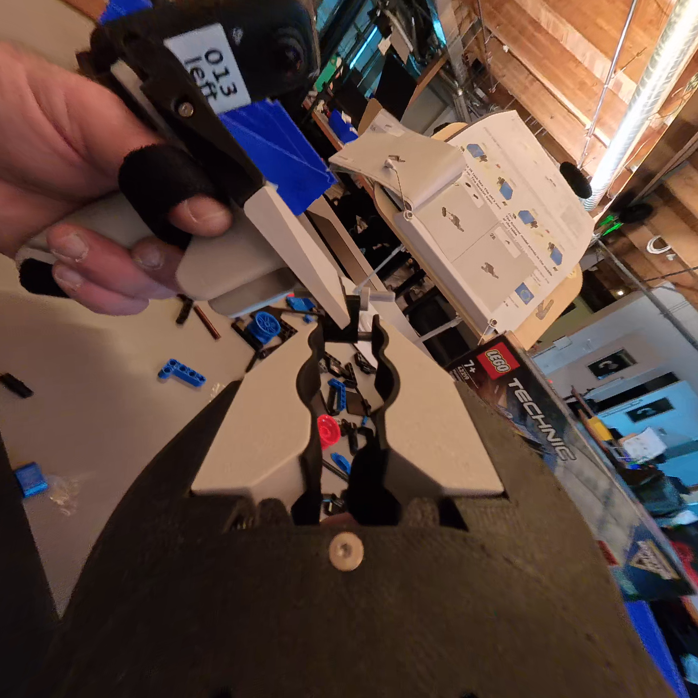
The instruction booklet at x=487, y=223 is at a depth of 44.2 cm.
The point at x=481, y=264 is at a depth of 43.0 cm.
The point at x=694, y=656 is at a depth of 144.1 cm.
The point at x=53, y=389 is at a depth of 17.5 cm.
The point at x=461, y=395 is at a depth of 8.8 cm.
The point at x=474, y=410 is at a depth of 8.3 cm.
